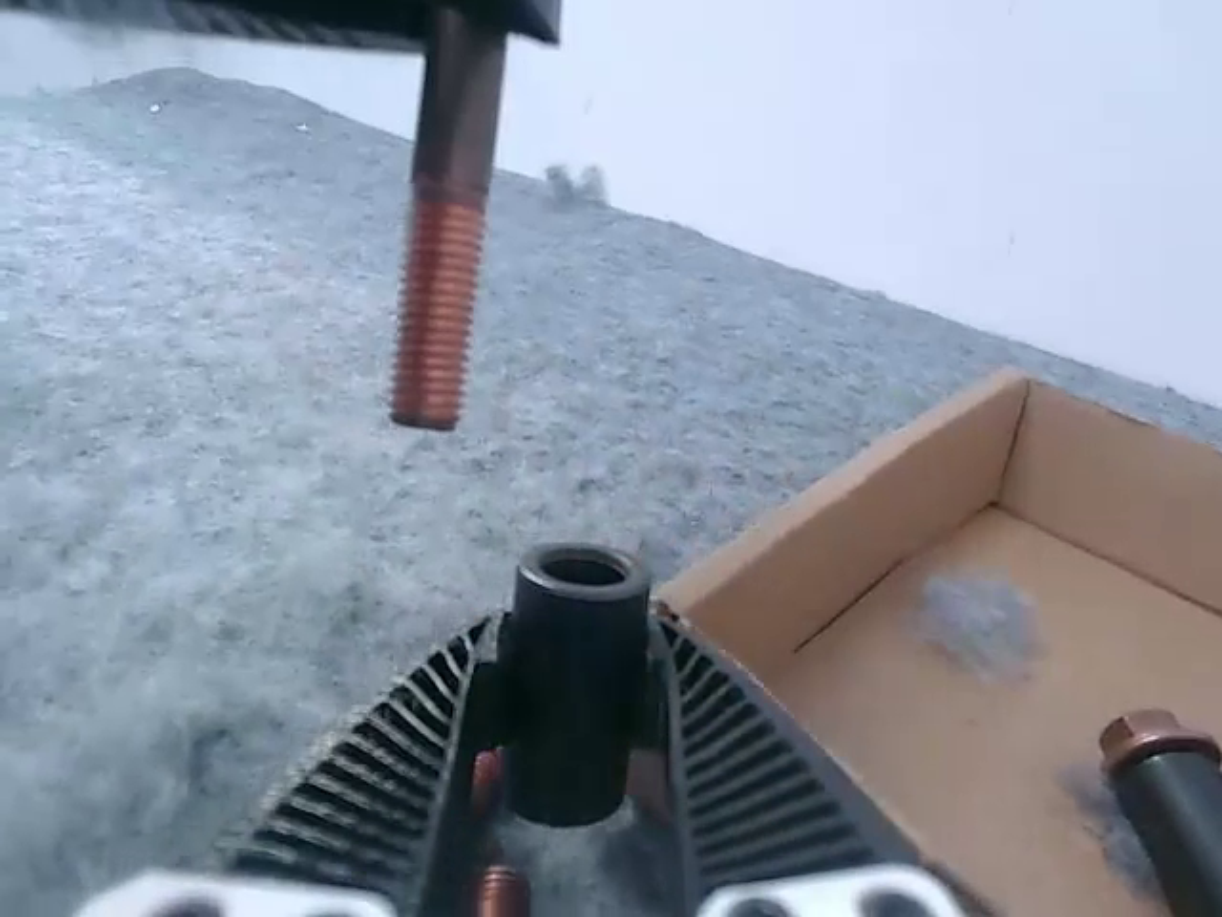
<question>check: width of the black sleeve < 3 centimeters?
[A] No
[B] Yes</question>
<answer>[B]</answer>
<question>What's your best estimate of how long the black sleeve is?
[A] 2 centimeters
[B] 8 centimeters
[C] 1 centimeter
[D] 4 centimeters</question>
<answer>[D]</answer>
